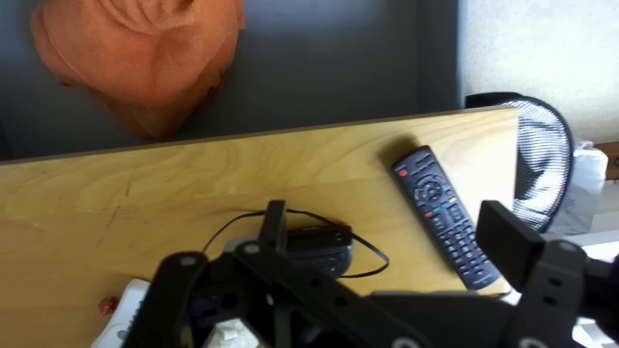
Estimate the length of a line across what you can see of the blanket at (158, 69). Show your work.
Physical size ≈ 25.7 cm
Edges: (49, 69), (227, 69)
Apparent size = 227 - 49 = 178 px
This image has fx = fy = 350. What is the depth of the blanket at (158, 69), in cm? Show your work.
Distance = focal length × physical size / apparent size = 350 × 25.7 / 178 = 50.5 cm
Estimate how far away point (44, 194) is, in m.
0.411
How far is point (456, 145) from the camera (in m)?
0.434
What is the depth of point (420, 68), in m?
0.603
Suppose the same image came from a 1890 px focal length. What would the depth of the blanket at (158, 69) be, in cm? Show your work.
Distance = focal length × physical size / apparent size = 1890 × 25.7 / 178 = 272.9 cm
